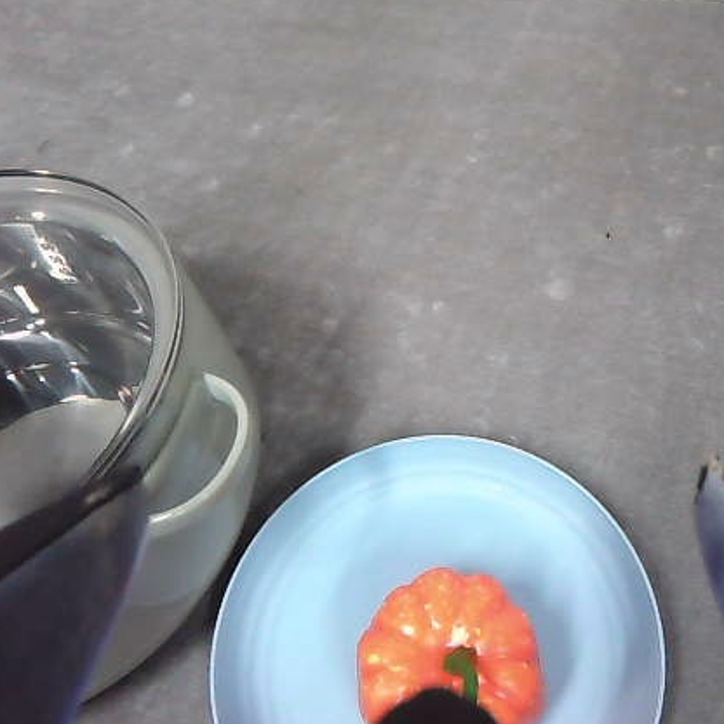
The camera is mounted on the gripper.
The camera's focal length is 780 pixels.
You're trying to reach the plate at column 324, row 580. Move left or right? left
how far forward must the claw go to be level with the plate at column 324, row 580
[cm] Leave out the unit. 20.5
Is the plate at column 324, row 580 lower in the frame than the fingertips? yes
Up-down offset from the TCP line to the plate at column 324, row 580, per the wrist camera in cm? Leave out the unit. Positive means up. -18.3
